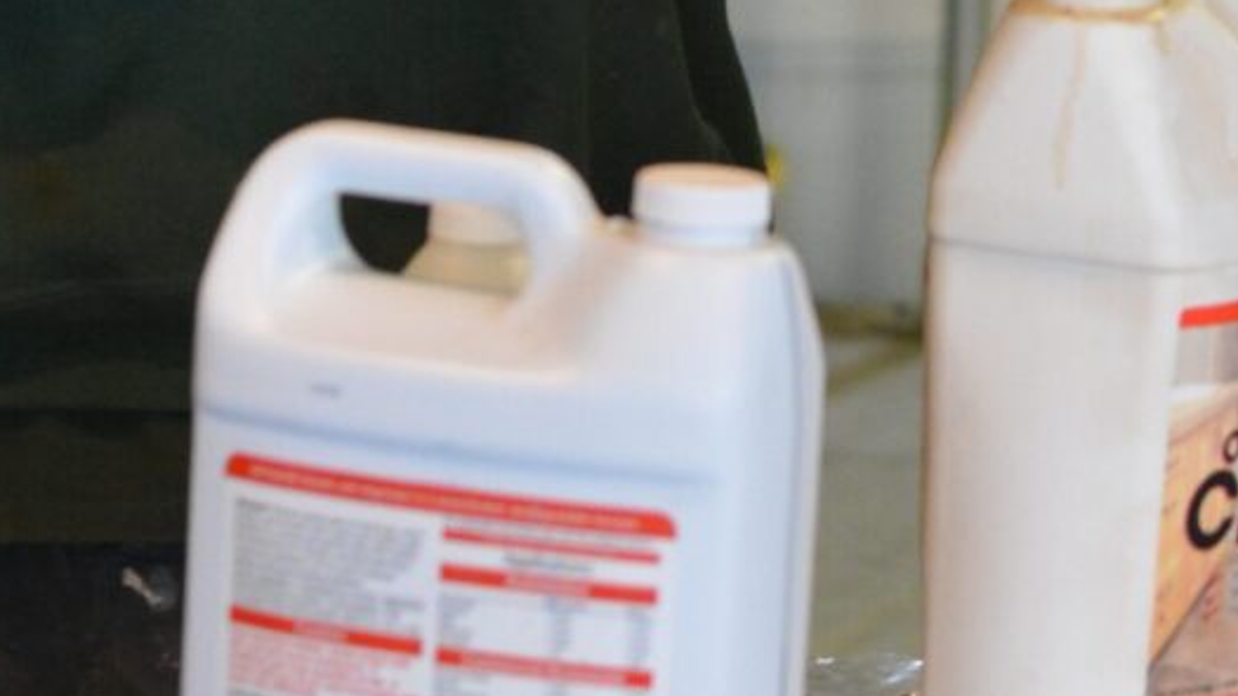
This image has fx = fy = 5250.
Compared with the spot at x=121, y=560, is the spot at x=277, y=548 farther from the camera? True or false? false
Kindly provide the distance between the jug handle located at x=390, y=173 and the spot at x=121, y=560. 0.33m or so.
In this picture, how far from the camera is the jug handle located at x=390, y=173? Looks like 1.57m.
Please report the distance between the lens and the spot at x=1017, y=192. I'd say 1.63m.
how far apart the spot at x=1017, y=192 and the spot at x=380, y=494 ~0.23m
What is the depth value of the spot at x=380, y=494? It's roughly 1.53m from the lens.
